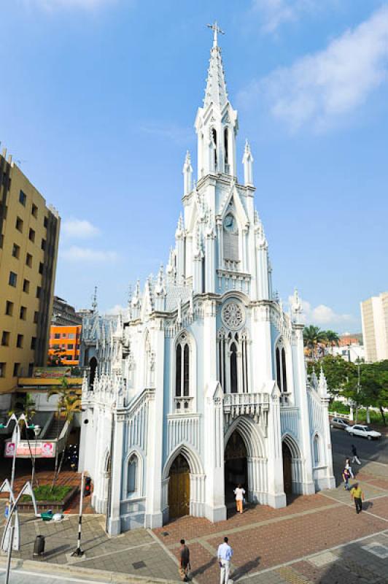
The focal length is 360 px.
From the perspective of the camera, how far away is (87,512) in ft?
65.7

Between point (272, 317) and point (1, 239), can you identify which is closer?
point (272, 317)

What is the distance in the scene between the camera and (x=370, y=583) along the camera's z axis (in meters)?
13.0

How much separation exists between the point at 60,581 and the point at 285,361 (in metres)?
16.8

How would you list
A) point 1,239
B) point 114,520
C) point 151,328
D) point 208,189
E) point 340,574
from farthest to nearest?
point 1,239 → point 208,189 → point 151,328 → point 114,520 → point 340,574

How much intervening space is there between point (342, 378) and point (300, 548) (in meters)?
44.9

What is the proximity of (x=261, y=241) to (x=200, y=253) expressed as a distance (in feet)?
15.8

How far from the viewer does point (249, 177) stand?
87.0 ft

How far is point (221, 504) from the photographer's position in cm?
1903

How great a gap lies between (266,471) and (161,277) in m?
13.2

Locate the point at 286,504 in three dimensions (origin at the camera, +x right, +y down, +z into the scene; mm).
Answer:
(5438, 12489, 20938)

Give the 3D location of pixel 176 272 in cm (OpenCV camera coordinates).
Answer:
(-127, -137, 2516)

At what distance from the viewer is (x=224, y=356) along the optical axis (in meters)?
22.4

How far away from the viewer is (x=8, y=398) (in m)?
32.4

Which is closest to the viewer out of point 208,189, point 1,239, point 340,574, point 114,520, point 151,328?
point 340,574

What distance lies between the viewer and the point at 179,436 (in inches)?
766

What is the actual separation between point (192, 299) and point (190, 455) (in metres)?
8.78

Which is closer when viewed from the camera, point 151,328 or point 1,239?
point 151,328

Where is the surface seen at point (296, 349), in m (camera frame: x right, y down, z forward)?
(7.06, 3.94, 24.47)

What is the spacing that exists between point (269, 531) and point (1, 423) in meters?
23.8

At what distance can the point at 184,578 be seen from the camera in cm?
1316

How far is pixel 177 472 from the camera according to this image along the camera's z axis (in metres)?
19.6

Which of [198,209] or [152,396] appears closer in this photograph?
[152,396]
